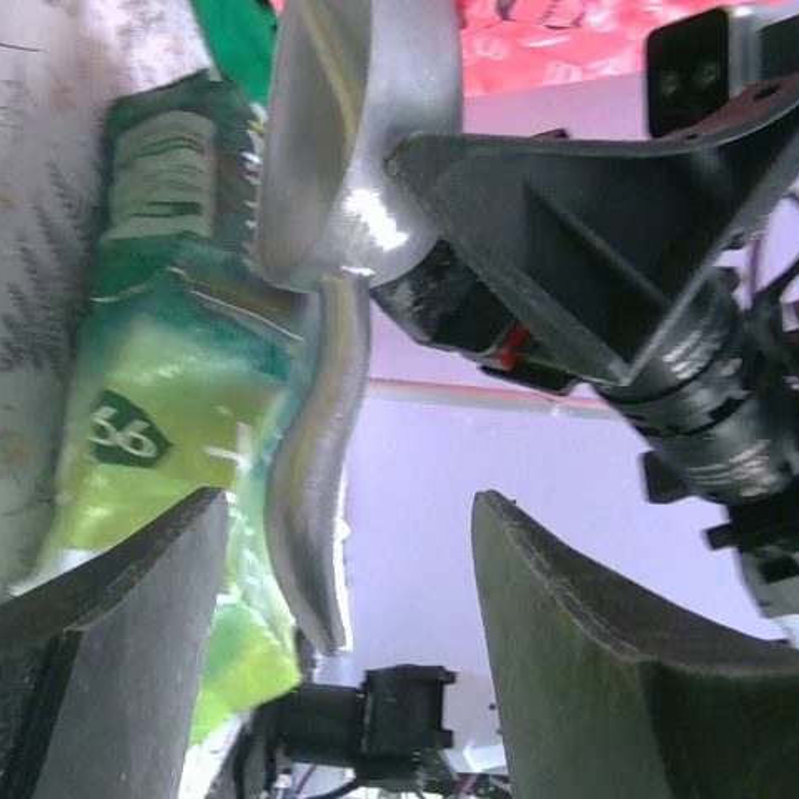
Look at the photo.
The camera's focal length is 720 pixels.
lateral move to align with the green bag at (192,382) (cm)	left by 5
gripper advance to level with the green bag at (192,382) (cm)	7
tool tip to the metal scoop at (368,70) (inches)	4
